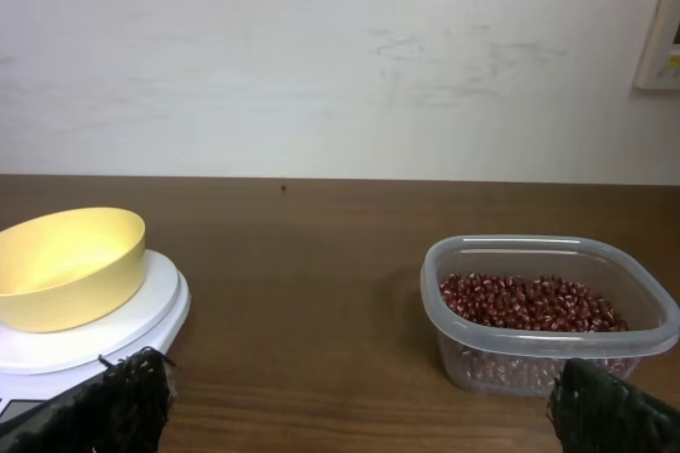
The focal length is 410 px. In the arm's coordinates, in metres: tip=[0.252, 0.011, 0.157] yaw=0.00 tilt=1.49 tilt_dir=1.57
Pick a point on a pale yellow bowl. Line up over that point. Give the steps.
Pale yellow bowl: pixel (57, 269)
Where the gripper would land: below the image
Gap right in the image ≈ -0.265 m
Gap up in the image ≈ 0.216 m
Image right, in the arm's axes = (cos(yaw), sin(yaw)) = (cos(0.00), sin(0.00)) = (1.000, 0.000)
Image up, in the arm's axes = (-sin(yaw), cos(yaw)) = (0.000, 1.000)
Move = gap right × image right + gap up × image up = -0.265 × (1.000, 0.000) + 0.216 × (0.000, 1.000) = (-0.265, 0.216) m
Target = tip + move = (0.252, 0.011) + (-0.265, 0.216) = (-0.013, 0.227) m
Distance to move = √((-0.265)² + 0.216²) = 0.342 m
Already lined up (within 0.02 m)? 0.342 ≥ 0.02, so no
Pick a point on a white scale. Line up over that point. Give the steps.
White scale: pixel (25, 365)
Where the gripper would land: below the image
Gap right in the image ≈ -0.230 m
Gap up in the image ≈ 0.124 m
Image right, in the arm's axes = (cos(yaw), sin(yaw)) = (cos(0.00), sin(0.00)) = (1.000, 0.000)
Image up, in the arm's axes = (-sin(yaw), cos(yaw)) = (0.000, 1.000)
Move = gap right × image right + gap up × image up = -0.230 × (1.000, 0.000) + 0.124 × (0.000, 1.000) = (-0.230, 0.124) m
Target = tip + move = (0.252, 0.011) + (-0.230, 0.124) = (0.022, 0.135) m
Distance to move = √((-0.230)² + 0.124²) = 0.261 m
Already lined up (within 0.02 m)? 0.261 ≥ 0.02, so no
